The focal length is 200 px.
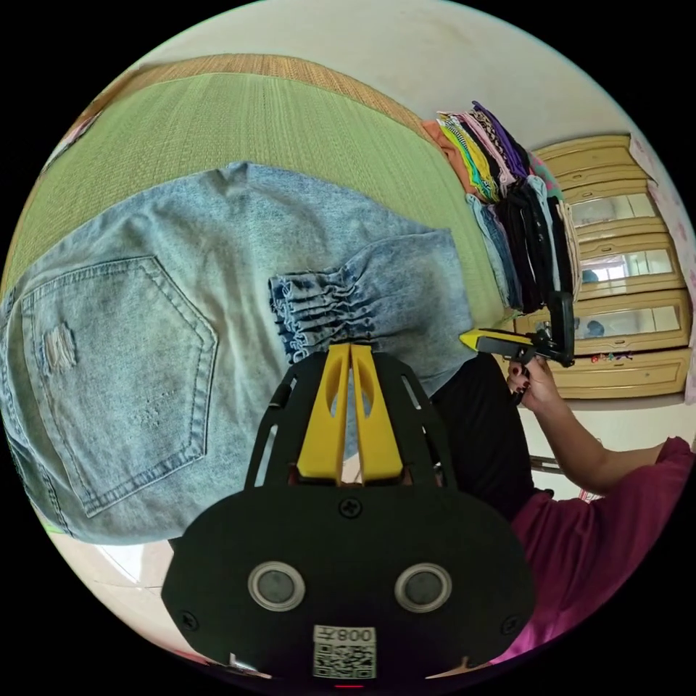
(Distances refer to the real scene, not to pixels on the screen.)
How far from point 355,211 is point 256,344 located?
35.3 cm

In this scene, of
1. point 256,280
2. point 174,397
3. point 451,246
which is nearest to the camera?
point 174,397

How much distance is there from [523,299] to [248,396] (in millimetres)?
1420

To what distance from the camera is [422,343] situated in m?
0.484

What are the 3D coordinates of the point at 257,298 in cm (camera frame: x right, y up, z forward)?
(-14.4, 8.9, 29.2)

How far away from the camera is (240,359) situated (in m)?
0.268

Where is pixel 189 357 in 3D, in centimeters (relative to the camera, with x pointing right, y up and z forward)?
(-22.0, -0.2, 22.8)

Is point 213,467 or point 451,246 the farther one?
point 451,246

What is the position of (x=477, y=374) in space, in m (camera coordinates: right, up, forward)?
(0.517, -0.075, 0.739)

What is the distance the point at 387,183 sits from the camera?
50.2 cm

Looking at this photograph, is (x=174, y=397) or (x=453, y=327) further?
(x=453, y=327)

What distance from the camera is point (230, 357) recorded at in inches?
10.28

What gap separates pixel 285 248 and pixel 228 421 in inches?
11.34

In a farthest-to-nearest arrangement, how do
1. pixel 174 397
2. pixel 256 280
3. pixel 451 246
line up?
pixel 451 246
pixel 256 280
pixel 174 397

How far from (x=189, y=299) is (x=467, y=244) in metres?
1.044

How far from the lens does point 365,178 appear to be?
17.84 inches

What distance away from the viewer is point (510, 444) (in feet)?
1.854

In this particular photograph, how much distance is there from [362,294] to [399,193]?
45.5 centimetres

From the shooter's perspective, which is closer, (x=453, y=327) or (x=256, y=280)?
(x=256, y=280)

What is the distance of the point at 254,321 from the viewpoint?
0.288 meters

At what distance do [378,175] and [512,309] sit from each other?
111.1 centimetres

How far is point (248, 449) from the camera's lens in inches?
9.81

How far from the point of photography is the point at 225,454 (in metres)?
0.233
